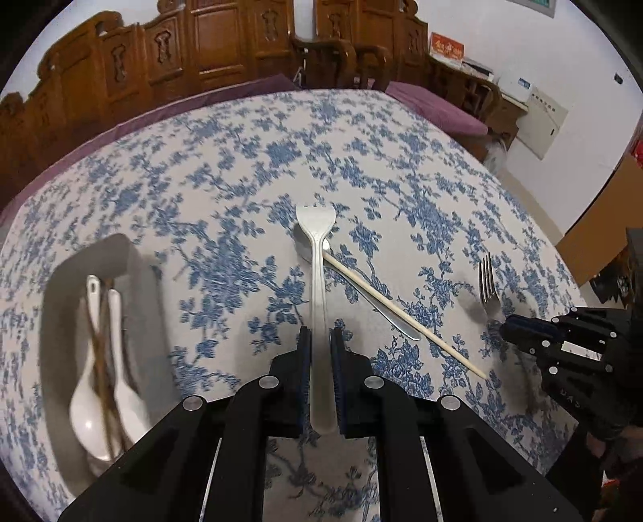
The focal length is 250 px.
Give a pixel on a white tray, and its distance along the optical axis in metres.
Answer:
(121,257), 0.171 metres

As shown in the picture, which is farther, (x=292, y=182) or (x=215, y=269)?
(x=292, y=182)

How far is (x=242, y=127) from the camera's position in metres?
0.350

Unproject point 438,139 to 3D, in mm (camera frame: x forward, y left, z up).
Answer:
(396, -232, 264)

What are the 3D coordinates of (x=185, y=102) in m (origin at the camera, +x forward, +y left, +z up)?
(0.696, 0.535, 0.675)

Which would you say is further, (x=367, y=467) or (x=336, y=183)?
(x=336, y=183)

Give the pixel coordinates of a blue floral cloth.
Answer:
(241, 169)

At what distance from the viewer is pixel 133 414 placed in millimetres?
117

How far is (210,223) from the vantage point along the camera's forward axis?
0.768 ft

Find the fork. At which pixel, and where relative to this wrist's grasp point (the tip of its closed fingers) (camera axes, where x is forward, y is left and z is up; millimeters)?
[487,283], offset (43, -140, 26)

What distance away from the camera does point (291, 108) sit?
40.4cm

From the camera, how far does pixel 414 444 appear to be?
48 millimetres

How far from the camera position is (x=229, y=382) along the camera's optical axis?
0.522 feet

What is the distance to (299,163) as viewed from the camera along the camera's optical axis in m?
0.298

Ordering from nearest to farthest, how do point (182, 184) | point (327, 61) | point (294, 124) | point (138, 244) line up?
point (138, 244)
point (182, 184)
point (294, 124)
point (327, 61)

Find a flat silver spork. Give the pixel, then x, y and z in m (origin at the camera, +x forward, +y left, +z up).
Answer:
[318,281], at (0.151, 0.002, -0.005)

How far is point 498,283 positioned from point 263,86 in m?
1.031

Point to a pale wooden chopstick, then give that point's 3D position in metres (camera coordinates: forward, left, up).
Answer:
[402,311], at (0.195, -0.067, -0.032)

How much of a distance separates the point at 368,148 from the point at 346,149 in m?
0.036

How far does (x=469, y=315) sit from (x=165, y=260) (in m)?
0.298

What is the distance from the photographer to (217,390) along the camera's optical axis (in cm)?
15.5

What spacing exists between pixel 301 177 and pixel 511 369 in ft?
1.034
